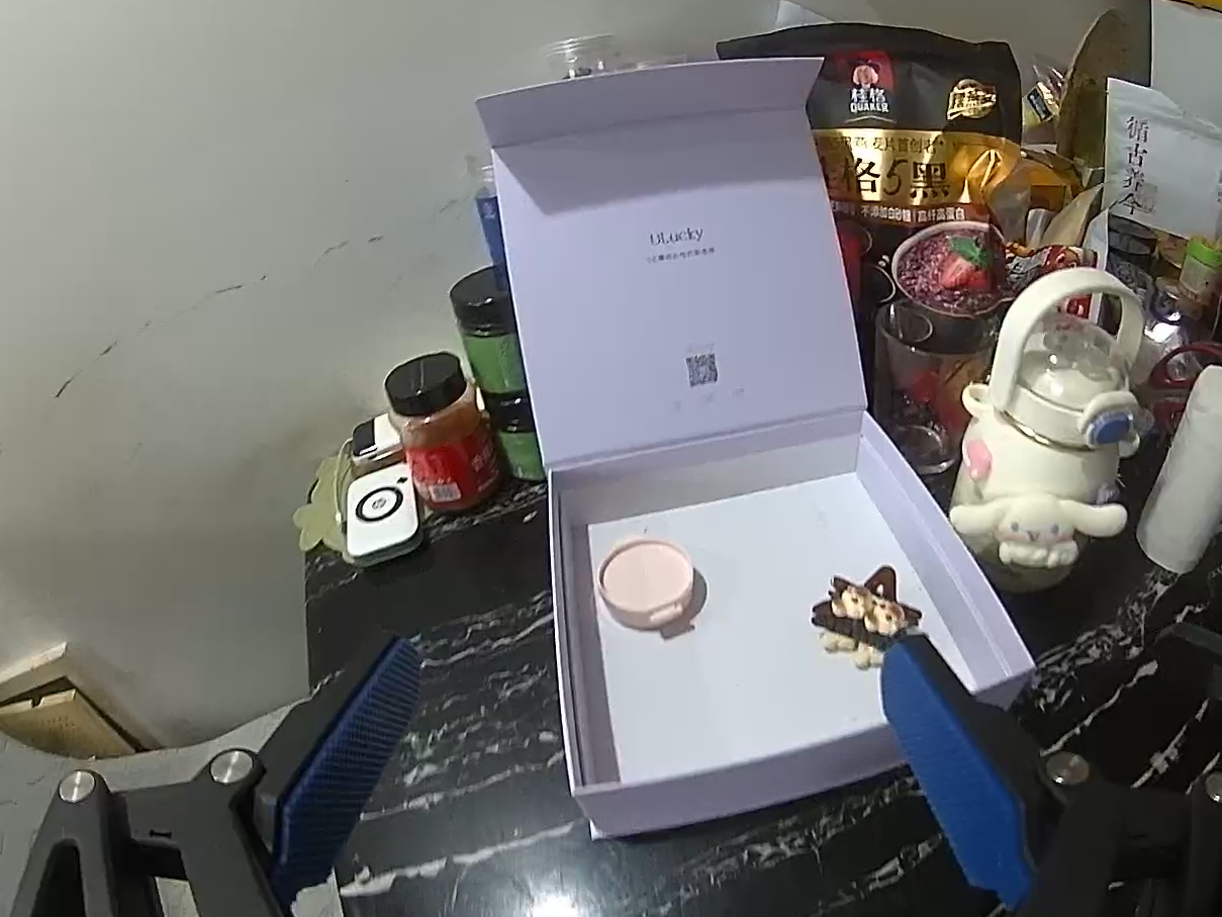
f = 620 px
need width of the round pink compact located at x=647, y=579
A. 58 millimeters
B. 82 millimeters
A
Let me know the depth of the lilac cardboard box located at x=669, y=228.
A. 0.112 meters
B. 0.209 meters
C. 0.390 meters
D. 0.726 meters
C
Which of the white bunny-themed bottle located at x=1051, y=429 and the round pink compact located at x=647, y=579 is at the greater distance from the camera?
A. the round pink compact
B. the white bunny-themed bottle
A
